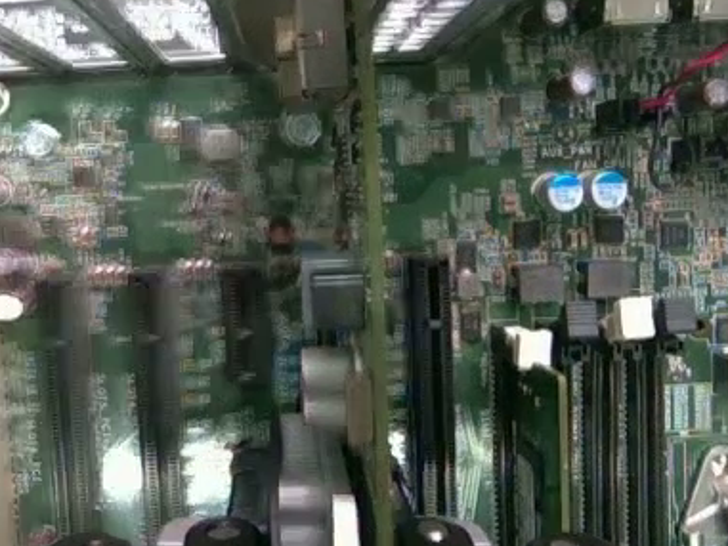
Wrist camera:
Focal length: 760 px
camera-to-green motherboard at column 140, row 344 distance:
6.5 inches
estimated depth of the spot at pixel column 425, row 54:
6.4 inches
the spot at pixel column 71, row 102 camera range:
6.3 inches
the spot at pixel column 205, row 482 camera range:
6.8 inches
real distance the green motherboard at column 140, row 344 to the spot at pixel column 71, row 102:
2.2 inches
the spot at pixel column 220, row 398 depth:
6.7 inches
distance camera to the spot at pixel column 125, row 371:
6.6 inches
